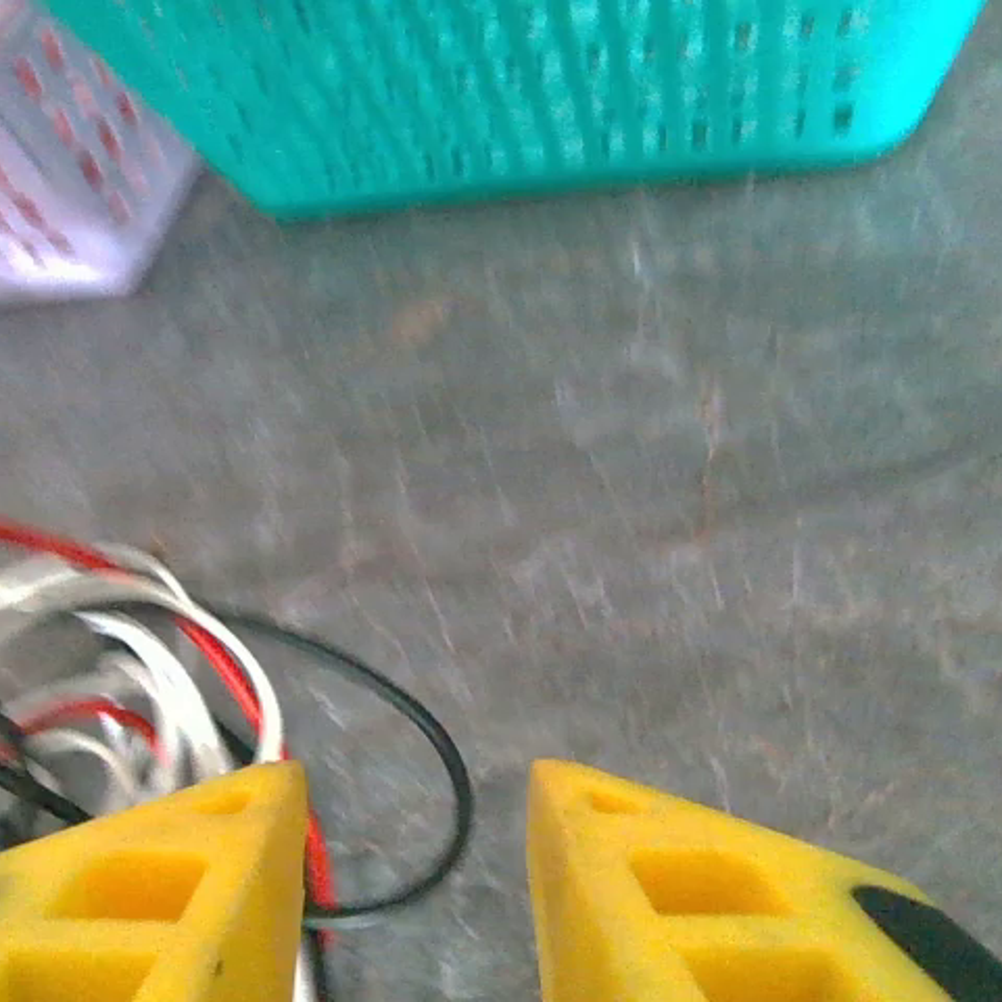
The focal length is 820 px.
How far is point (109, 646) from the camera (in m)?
0.20
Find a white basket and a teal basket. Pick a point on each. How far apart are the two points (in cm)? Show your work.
White basket: pixel (13, 178), depth ≈ 23.4 cm
Teal basket: pixel (328, 105), depth ≈ 20.6 cm
Offset in the image plane ≈ 9.5 cm
Depth offset = 23.4 − 20.6 = 2.8 cm
Total distance = √(offset in the image plane² + depth offset²) = √(9.5² + 2.8²) = 9.9 cm
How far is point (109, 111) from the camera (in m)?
0.26
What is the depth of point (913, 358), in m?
0.17
